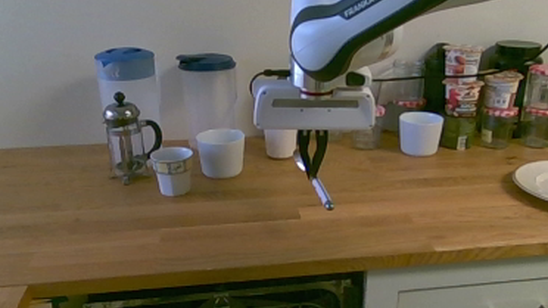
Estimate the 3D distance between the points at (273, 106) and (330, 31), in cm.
23.3
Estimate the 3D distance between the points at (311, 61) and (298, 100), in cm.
18.4
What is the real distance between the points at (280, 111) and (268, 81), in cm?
5.1
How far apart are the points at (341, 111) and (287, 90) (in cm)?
9.5
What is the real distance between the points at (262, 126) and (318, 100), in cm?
10.2
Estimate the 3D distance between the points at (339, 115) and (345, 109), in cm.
1.4
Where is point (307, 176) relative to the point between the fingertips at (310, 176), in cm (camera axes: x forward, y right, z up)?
-1.2, -0.6, -0.1
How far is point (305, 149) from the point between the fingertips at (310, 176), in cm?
5.9
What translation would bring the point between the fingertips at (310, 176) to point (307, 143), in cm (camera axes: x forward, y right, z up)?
-4.5, -0.6, 5.3
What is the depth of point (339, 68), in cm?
78.4
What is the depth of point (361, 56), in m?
0.809
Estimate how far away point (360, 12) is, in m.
0.730
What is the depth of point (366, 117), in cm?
98.3
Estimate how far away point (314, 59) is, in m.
0.784
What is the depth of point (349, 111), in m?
0.978
